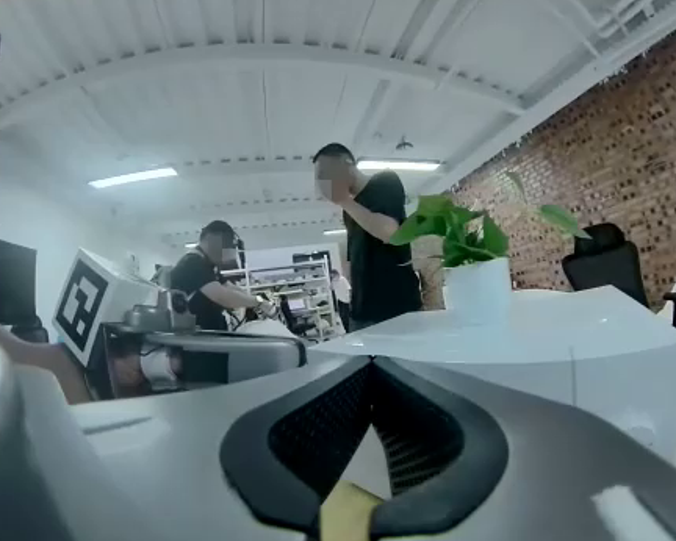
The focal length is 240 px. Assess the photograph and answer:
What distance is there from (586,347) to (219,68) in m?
2.360

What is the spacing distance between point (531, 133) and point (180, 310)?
3345 millimetres

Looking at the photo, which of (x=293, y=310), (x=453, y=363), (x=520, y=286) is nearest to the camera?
(x=453, y=363)

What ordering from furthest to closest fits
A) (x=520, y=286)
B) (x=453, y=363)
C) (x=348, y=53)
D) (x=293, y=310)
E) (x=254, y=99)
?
(x=293, y=310), (x=520, y=286), (x=254, y=99), (x=348, y=53), (x=453, y=363)

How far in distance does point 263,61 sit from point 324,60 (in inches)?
18.85

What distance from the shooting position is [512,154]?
225.5cm

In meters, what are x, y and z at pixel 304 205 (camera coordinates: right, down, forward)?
(-0.695, -1.293, 4.665)

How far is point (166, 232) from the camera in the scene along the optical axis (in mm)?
4712

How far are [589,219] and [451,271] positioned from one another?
2637 millimetres

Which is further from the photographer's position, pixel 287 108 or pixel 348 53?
pixel 287 108

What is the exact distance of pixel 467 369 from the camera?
174 mm

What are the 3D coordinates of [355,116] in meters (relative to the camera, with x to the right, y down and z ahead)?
(0.162, -1.788, 2.420)

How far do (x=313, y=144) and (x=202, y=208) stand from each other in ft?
9.329

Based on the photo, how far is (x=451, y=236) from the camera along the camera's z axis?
0.292 meters

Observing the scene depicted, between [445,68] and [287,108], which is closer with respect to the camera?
[445,68]

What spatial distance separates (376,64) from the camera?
155.9 cm

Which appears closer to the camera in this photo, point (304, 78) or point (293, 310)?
point (304, 78)

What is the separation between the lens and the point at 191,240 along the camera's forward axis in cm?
494.4

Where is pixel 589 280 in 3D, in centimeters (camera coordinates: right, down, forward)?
(145.5, 9.6, 93.1)

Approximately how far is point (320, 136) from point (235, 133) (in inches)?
40.68

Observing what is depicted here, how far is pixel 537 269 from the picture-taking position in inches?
87.42

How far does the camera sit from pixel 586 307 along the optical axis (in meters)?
0.191

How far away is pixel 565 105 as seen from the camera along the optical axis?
4.617ft
